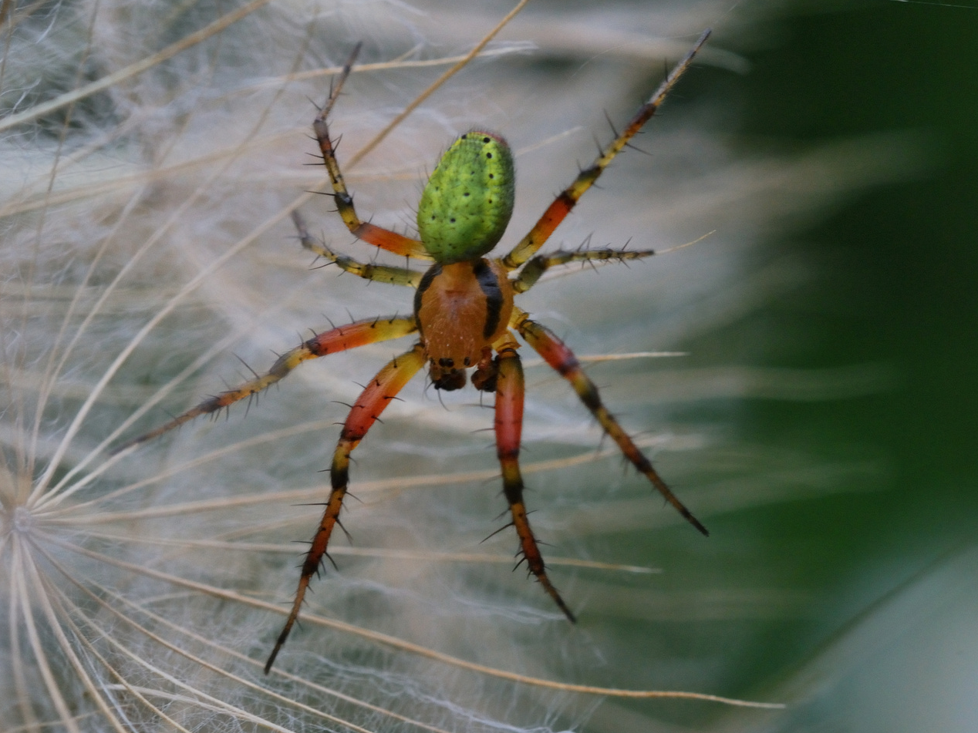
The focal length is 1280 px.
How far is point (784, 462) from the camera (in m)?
0.04
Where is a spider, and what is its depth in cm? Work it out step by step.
Position in the image: (456, 318)
Edge pixels: (267, 671), (710, 30)
Size in the image = √((710 − 267)² + (671 − 30)²) = 779 px
Actual size ≈ 1.7 cm
Depth = focal length × actual size / size in the image = 1280 × 1.7 / 779 = 2.8 cm
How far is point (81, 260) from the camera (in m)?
0.03
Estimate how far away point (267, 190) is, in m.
0.03
